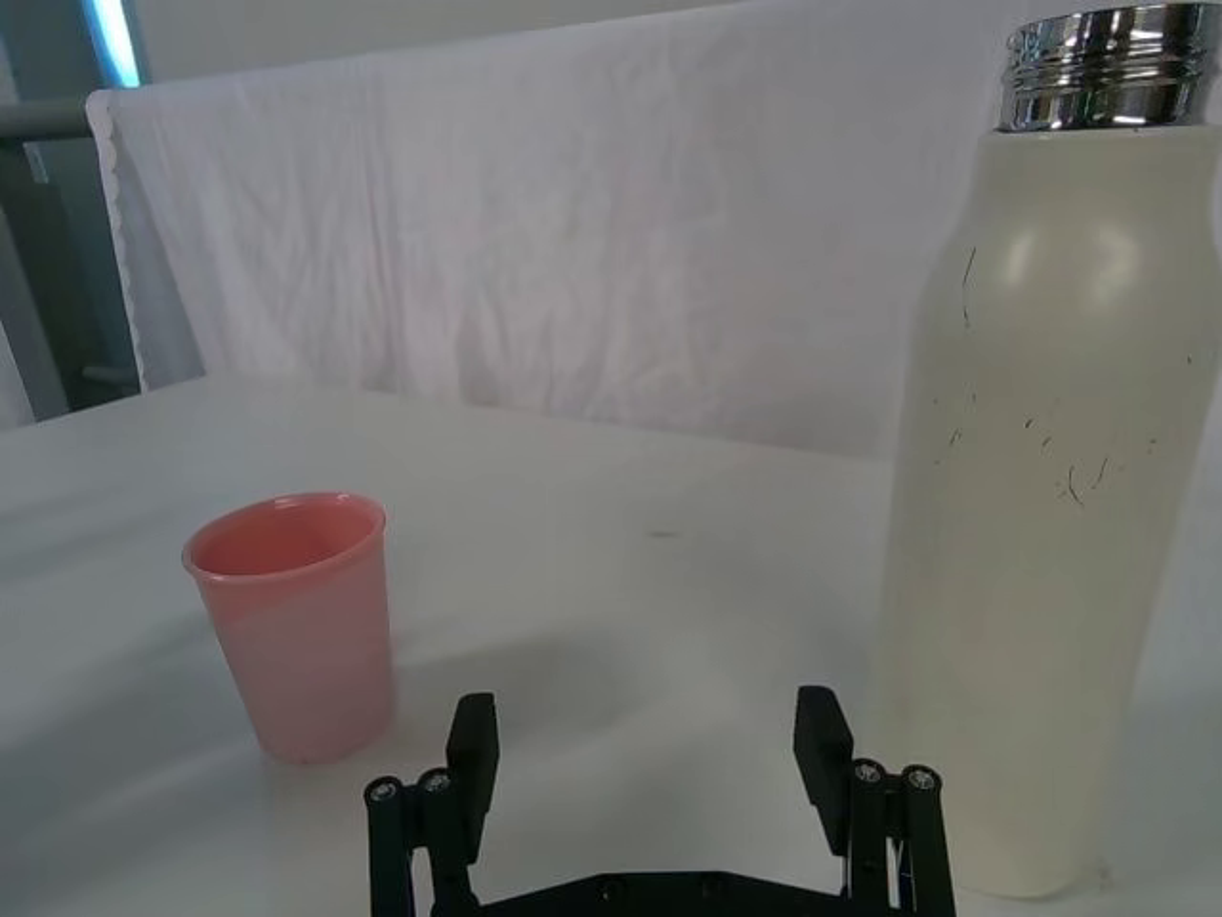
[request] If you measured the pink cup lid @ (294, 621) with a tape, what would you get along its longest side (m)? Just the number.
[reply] 0.10
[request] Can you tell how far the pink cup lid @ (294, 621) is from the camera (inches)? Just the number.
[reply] 10
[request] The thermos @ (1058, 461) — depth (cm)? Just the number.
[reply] 16
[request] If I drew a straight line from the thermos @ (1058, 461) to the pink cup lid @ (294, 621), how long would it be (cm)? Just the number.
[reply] 23
